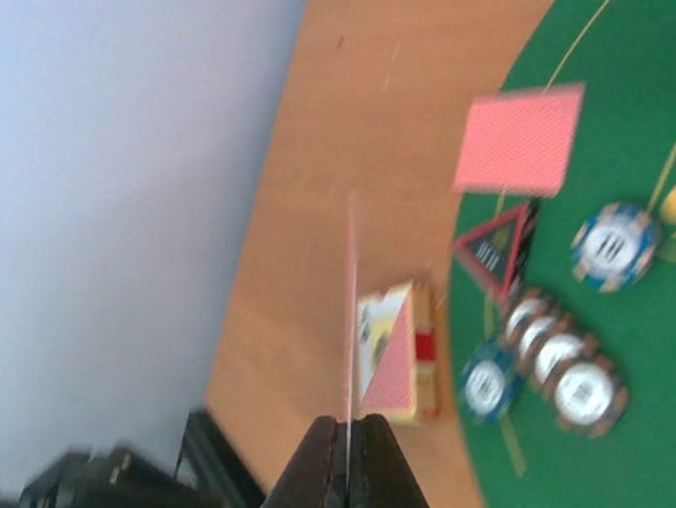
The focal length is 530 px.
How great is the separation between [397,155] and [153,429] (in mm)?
523

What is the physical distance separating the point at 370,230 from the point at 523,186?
16.0cm

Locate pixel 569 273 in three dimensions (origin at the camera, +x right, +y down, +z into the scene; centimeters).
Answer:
(12.9, 1.1, 29.1)

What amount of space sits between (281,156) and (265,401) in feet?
0.925

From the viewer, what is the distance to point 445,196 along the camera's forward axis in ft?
1.273

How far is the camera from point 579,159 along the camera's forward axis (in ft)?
0.977

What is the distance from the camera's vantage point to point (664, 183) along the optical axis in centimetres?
25.7

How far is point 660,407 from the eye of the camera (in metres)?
0.241

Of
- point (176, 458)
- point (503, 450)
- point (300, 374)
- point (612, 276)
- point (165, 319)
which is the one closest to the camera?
point (612, 276)

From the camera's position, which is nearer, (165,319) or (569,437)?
(569,437)

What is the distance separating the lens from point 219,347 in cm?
68.7

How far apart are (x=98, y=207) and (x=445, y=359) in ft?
1.526

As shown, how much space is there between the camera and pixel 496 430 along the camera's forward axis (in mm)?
314

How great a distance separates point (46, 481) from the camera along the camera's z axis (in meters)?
0.281

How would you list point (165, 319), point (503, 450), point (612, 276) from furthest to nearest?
1. point (165, 319)
2. point (503, 450)
3. point (612, 276)

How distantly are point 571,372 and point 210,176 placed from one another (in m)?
0.532

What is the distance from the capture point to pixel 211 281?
71.9cm

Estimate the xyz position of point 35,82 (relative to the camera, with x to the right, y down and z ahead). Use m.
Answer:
(-0.327, -0.185, 0.570)

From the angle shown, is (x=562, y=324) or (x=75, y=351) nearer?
(x=562, y=324)

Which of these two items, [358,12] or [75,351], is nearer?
[358,12]

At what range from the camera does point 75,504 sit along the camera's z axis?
271mm

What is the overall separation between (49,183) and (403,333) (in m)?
0.458

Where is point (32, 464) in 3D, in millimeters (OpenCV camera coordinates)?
(-379, 261, 652)
